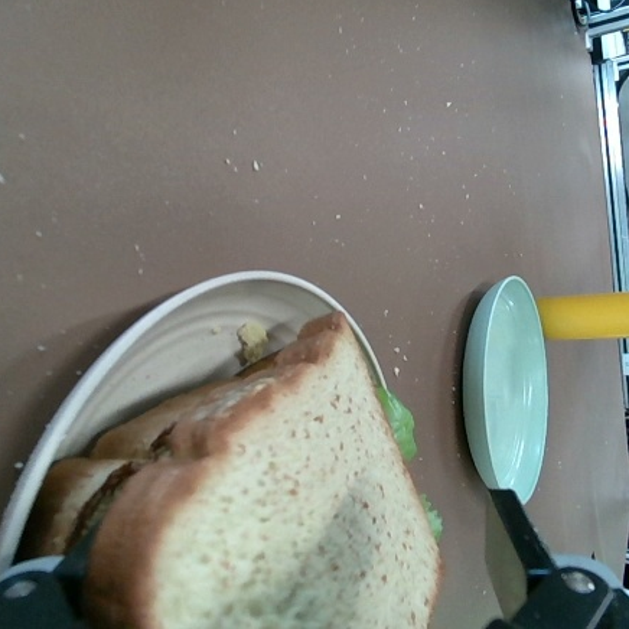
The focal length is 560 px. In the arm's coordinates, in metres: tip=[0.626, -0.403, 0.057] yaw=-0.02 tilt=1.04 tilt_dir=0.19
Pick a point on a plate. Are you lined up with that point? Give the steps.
Plate: pixel (182, 346)
Spot straight below the gripper: (323, 500)
Gap right in the image ~ -0.004 m
Gap up in the image ~ 0.046 m
Image right, in the arm's axes = (cos(yaw), sin(yaw)) = (cos(-0.02), sin(-0.02)) = (1.000, -0.020)
Image up, in the arm's axes = (-sin(yaw), cos(yaw)) = (0.020, 1.000)
Move = gap right * image right + gap up * image up = -0.004 * (1.000, -0.020) + 0.046 * (0.020, 1.000) = (-0.003, 0.046) m
New position = tip + move = (0.626, -0.403) + (-0.003, 0.046) = (0.623, -0.357) m
Length of the move = sqrt((-0.003)**2 + 0.046**2) = 0.046 m
Lined up (within 0.02 m)? 0.046 >= 0.02, so no
